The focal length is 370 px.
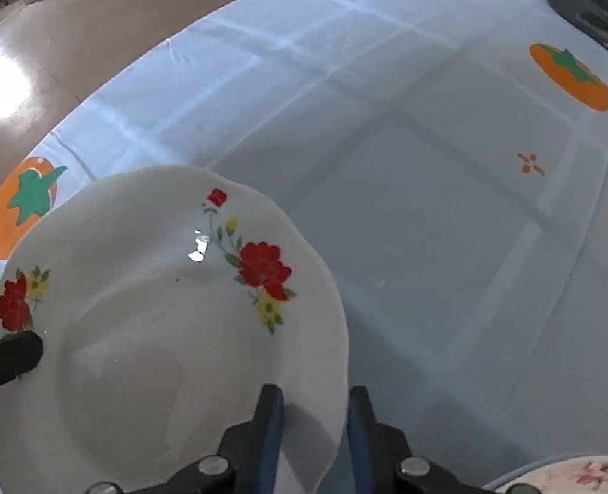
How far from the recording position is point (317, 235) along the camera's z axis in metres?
0.169

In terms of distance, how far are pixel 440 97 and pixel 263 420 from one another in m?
0.210

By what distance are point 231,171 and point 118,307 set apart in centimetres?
8.9

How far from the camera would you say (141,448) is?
128mm

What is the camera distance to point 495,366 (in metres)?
0.137

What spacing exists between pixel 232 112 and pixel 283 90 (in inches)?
1.35

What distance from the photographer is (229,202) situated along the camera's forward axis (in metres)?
0.143

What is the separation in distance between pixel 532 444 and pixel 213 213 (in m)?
0.171

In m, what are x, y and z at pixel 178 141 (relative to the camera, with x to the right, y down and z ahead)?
(-0.074, -0.064, 0.203)

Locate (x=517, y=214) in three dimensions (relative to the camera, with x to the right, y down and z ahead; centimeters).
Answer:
(11.2, -2.1, 17.0)

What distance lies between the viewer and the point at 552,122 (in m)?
0.203

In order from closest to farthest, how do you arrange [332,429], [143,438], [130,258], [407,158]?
[332,429] < [143,438] < [130,258] < [407,158]

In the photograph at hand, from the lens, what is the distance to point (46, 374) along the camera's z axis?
0.449 feet

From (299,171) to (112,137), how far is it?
13.1 centimetres

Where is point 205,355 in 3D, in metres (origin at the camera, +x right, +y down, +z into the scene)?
(-0.041, 0.044, 0.142)

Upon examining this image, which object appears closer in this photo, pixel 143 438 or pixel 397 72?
pixel 143 438

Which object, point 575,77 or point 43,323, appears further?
point 575,77

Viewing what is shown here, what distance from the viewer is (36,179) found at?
0.205m

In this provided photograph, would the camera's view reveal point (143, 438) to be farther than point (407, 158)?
No

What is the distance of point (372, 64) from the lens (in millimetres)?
225

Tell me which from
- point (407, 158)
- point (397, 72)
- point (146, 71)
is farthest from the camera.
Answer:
point (146, 71)

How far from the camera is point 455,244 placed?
0.164m

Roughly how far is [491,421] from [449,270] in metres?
0.070
